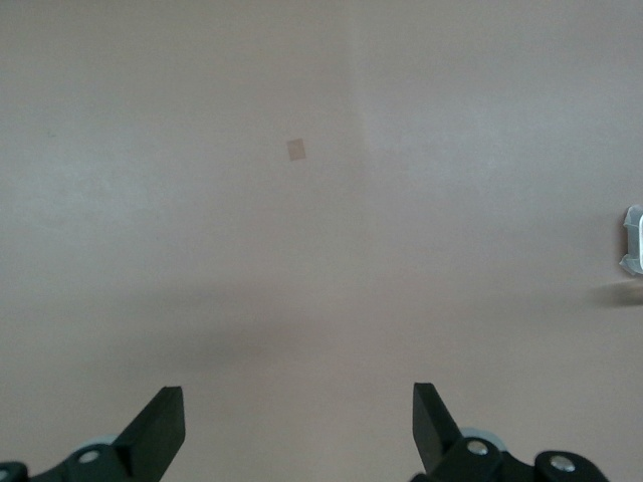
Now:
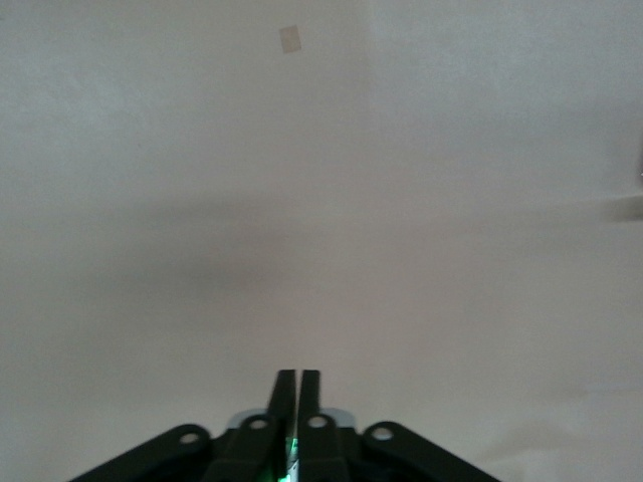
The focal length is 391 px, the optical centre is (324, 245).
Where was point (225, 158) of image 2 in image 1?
[235, 250]
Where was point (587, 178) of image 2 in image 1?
[570, 267]
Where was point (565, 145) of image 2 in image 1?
[546, 237]
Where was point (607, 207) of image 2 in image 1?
[593, 294]
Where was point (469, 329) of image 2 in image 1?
[473, 419]
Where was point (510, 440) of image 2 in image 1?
out of view
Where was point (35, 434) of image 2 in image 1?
out of view
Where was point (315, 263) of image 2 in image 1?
[318, 350]
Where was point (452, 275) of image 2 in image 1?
[452, 362]
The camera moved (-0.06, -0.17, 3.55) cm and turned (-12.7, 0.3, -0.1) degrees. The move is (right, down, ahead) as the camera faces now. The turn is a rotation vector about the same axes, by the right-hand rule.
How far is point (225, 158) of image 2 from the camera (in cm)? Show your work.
Same point in image 1: (235, 250)
Lens distortion: small
With the camera's turn undone = (235, 250) rotated by (12.7, -0.3, 0.1) degrees = (231, 162)
Parallax in x = 231 - 225 = 6 px, too small to triangulate
Depth by eye ≈ 53.4 cm
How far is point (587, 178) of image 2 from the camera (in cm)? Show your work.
Same point in image 1: (570, 267)
Lens distortion: small
With the camera's turn undone = (570, 267) rotated by (12.7, -0.3, 0.1) degrees = (570, 180)
Parallax in x = 570 - 587 = -17 px
Pixels from centre = 570 - 324 = 246 px
Depth = (focal length × move right - pixels from centre × move ahead) / parallax = (391 × (-0.06) - 246 × 3.55) / (-17) = (-23.46 - 873.3) / (-17) = -896.76 / (-17) = 52.8 cm
